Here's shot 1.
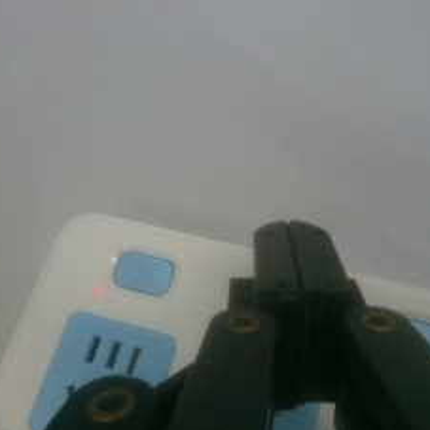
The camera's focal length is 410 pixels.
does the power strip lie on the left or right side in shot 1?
Left
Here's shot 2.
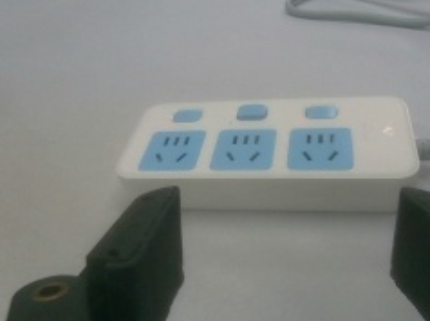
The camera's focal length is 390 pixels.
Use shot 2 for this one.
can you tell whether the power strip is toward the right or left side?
Right
